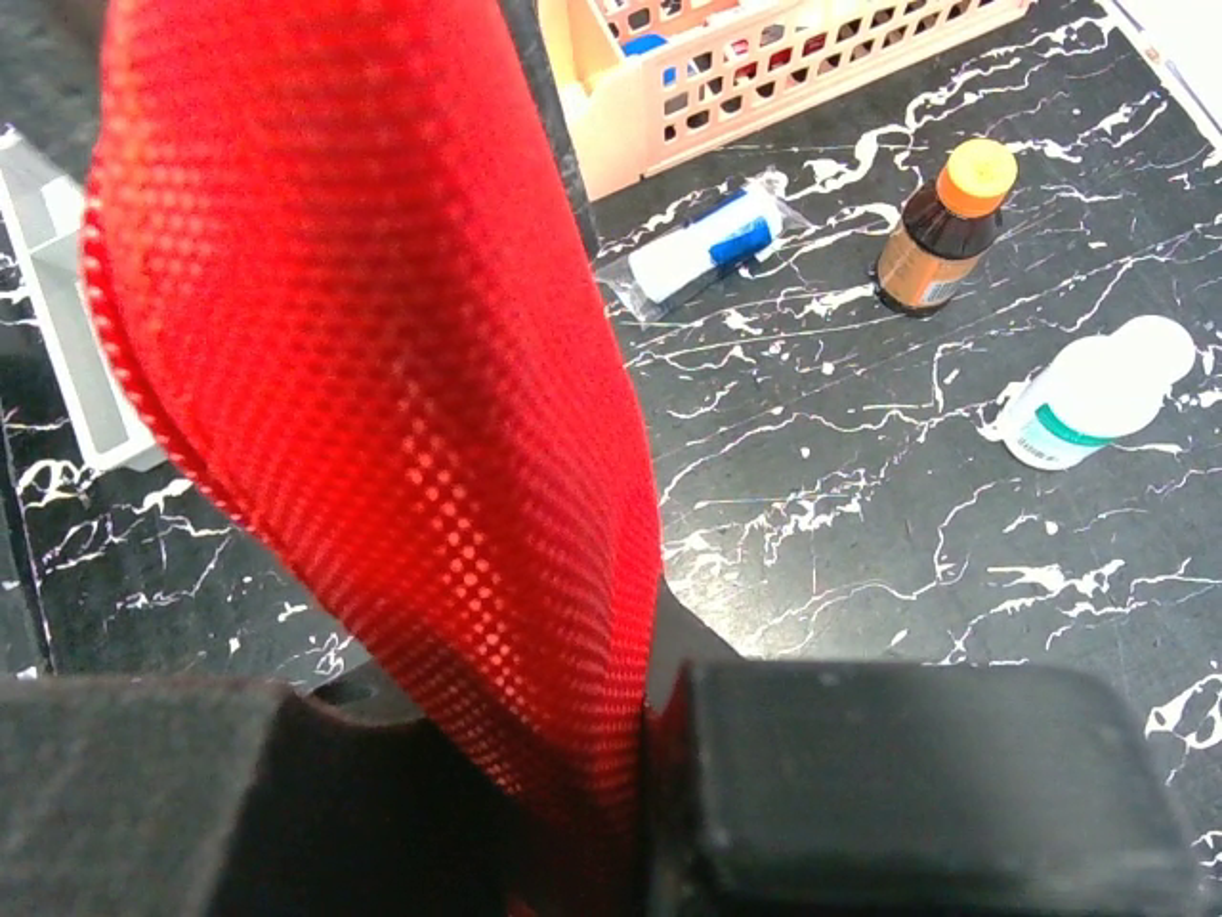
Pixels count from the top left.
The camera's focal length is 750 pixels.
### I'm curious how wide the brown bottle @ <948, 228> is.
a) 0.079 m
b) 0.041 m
b)

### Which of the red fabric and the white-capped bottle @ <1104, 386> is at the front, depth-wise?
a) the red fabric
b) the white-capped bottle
a)

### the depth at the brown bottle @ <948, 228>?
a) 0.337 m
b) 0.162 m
a)

